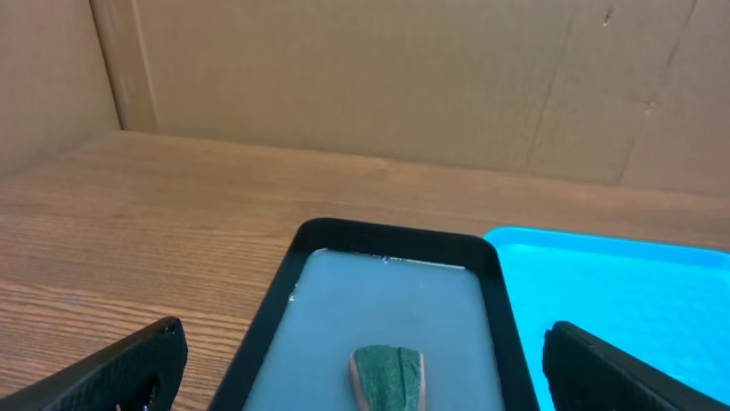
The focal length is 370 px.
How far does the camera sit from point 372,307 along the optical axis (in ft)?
1.05

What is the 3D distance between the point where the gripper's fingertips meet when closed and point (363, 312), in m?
0.23

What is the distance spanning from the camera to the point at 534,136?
1.890 ft

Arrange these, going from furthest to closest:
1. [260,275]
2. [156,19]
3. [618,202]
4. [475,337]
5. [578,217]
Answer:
1. [156,19]
2. [618,202]
3. [578,217]
4. [260,275]
5. [475,337]

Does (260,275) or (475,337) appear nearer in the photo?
(475,337)

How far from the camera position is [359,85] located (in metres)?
0.58

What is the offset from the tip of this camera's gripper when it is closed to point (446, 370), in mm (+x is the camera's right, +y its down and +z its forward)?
(60, 87, 176)

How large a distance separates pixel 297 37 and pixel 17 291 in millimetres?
455

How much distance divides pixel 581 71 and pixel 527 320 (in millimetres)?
389

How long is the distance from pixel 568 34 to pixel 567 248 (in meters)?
0.30

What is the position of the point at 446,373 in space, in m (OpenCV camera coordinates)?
(0.058, 0.122, 0.270)

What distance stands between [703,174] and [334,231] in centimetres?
58.8

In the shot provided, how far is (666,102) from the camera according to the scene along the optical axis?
52.5 cm

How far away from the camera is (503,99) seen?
557 millimetres

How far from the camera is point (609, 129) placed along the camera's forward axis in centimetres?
55.4

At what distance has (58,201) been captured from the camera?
447mm

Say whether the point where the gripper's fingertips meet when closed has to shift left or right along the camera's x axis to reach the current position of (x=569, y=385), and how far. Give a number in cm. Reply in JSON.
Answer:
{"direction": "right", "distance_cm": 4.8}

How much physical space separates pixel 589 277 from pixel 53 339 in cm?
47.7

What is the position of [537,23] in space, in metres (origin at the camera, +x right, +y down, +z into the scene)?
(0.233, -0.250, 0.501)

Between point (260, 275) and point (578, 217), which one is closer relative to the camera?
point (260, 275)

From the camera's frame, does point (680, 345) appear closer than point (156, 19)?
Yes

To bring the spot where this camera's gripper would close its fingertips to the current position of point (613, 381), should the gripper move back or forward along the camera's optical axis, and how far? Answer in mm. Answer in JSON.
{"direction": "back", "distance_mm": 25}

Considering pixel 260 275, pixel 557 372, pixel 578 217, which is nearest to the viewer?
pixel 557 372

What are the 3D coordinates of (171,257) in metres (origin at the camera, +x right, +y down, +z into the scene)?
(-0.197, 0.051, 0.371)

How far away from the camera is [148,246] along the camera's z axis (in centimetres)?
38.5

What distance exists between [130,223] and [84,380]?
0.42 m

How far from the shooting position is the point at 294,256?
33.8cm
